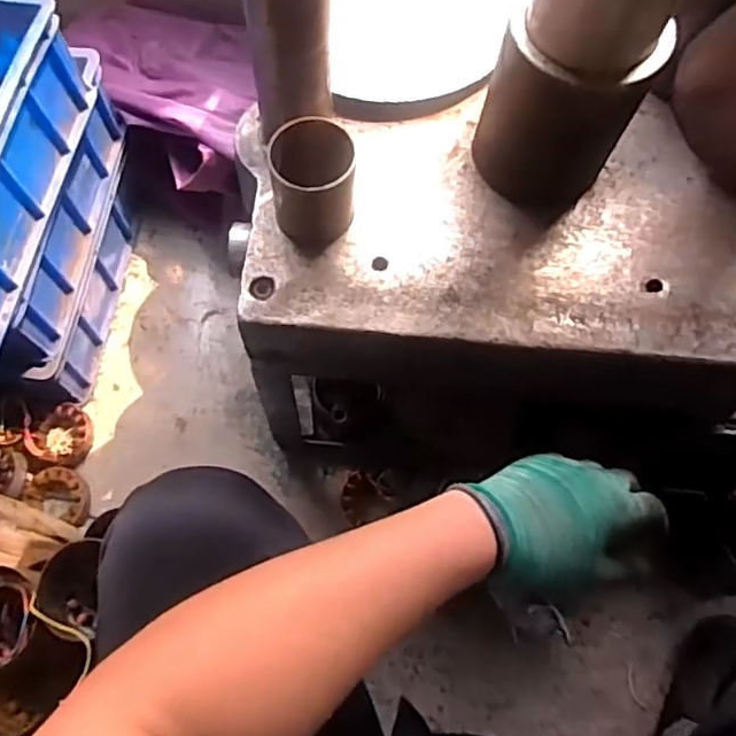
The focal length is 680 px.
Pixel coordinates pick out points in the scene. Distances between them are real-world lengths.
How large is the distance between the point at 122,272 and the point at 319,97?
603 millimetres

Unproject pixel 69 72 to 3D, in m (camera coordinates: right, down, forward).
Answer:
(-0.349, -0.345, 0.731)

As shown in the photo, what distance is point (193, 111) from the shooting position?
0.87 m

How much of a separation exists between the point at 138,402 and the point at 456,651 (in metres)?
0.54

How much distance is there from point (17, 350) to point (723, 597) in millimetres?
978

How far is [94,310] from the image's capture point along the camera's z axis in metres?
0.99

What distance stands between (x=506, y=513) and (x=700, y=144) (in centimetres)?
26.3

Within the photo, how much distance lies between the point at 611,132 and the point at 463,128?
129mm

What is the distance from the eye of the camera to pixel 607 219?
1.966ft

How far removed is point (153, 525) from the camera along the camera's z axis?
0.49 metres

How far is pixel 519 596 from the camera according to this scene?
0.88 m

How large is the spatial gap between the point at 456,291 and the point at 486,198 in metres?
0.10

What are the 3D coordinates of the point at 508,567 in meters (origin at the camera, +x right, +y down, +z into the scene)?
(0.090, 0.130, 0.482)

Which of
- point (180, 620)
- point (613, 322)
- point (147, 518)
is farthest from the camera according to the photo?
point (613, 322)

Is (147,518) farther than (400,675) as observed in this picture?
No

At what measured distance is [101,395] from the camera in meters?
0.96

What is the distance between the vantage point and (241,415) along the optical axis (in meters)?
0.98

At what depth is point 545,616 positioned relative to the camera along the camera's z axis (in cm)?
87.7

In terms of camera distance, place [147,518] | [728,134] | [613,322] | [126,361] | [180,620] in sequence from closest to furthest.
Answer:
1. [728,134]
2. [180,620]
3. [147,518]
4. [613,322]
5. [126,361]

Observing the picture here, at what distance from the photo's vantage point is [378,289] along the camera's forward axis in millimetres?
568

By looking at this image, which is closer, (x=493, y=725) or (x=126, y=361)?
(x=493, y=725)

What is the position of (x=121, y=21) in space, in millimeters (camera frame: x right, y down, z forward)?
(-415, -583, 1052)

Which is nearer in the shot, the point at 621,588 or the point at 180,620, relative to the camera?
the point at 180,620
